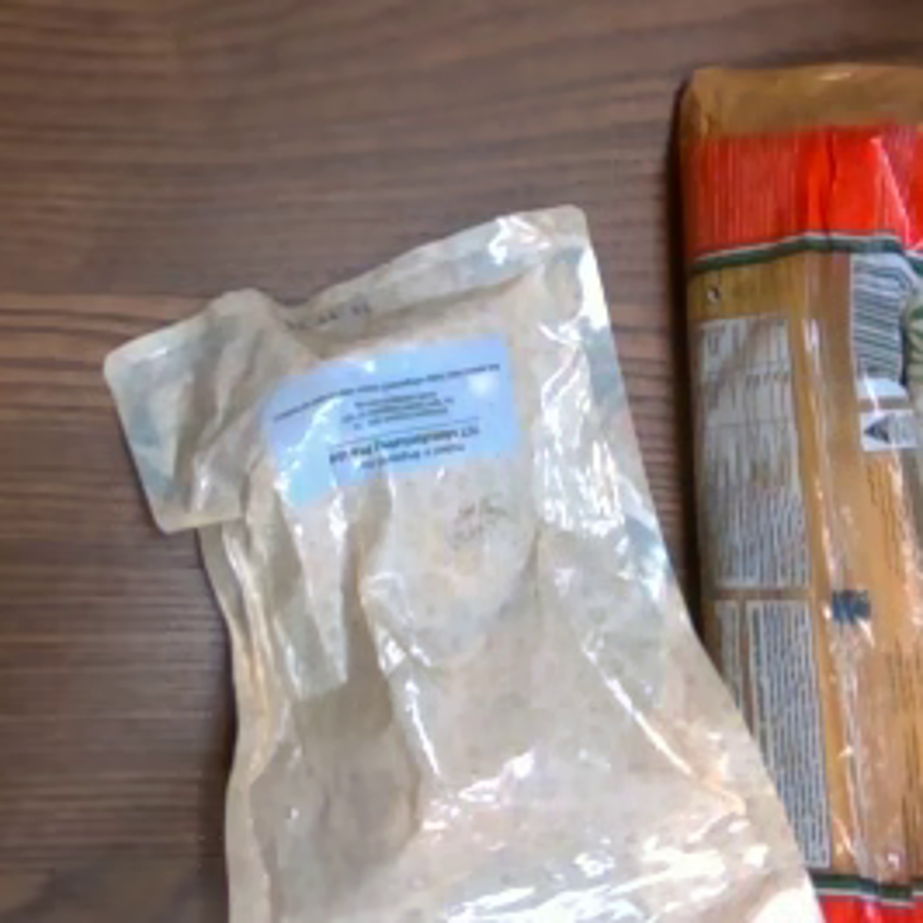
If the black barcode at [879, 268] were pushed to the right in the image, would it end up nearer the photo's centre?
no
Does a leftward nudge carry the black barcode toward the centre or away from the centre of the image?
toward the centre
